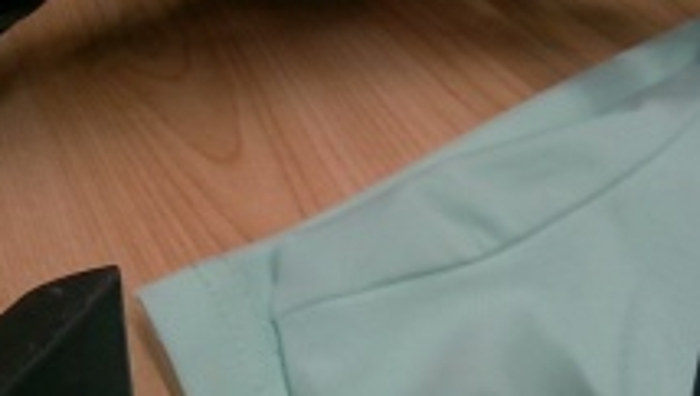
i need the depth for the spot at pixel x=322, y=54 About 193 millimetres.
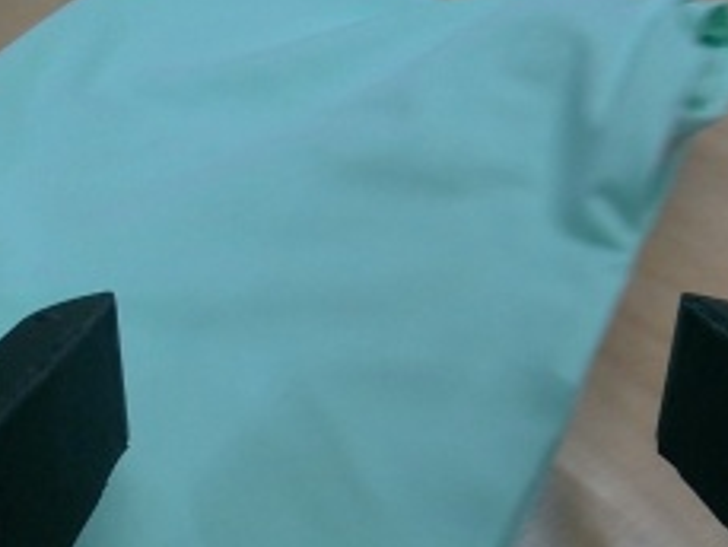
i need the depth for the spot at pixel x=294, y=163 About 170 millimetres.
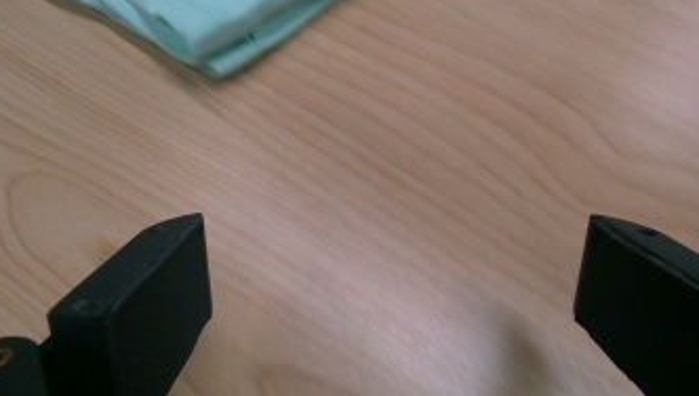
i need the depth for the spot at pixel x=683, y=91 About 163 millimetres.
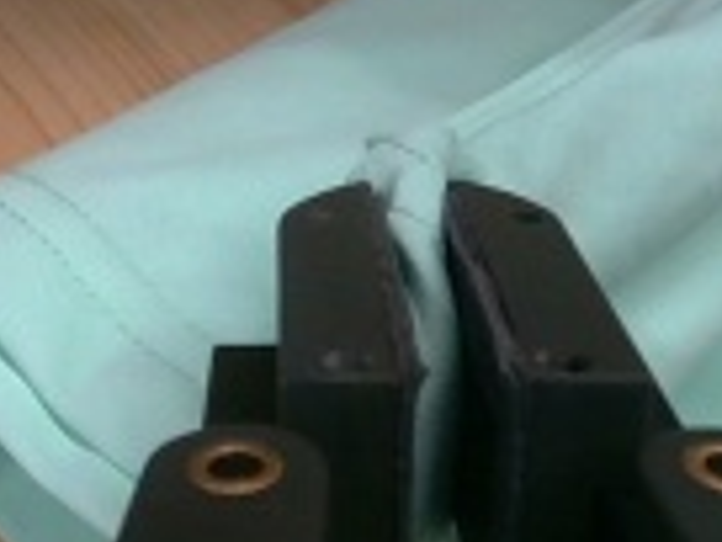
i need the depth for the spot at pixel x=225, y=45 About 200 millimetres.
